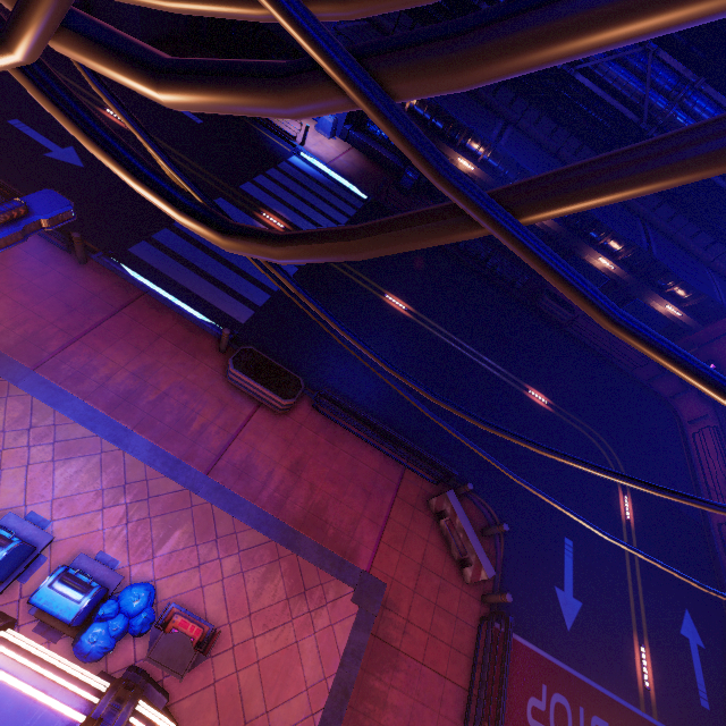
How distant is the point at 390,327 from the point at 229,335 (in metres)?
6.66

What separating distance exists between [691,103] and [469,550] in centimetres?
2069

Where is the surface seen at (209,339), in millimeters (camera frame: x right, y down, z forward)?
(-4863, -736, 11484)

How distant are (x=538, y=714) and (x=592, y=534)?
6.47 meters

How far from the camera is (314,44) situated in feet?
3.99

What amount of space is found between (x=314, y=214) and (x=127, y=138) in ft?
26.8

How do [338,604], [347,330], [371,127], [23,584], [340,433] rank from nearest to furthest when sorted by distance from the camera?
1. [347,330]
2. [23,584]
3. [338,604]
4. [340,433]
5. [371,127]

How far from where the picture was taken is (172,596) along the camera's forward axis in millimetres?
7848

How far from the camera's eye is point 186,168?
51.3 ft

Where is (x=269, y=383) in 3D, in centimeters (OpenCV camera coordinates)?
(-274, 62, 1064)

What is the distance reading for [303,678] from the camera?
799 cm

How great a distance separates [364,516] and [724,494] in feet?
67.0

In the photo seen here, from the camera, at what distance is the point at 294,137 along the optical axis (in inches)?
796

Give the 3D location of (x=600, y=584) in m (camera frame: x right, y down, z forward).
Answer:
(8.37, 7.81, 12.78)

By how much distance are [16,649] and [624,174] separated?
6107mm

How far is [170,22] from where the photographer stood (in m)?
19.9

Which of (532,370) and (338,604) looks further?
(532,370)

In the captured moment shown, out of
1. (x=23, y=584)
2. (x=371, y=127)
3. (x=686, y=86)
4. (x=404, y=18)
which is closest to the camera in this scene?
(x=23, y=584)

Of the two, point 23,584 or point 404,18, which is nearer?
point 23,584

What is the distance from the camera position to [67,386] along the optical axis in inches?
361

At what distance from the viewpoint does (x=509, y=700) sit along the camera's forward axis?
9617 millimetres

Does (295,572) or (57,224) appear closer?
(57,224)

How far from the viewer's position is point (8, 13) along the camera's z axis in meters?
16.3
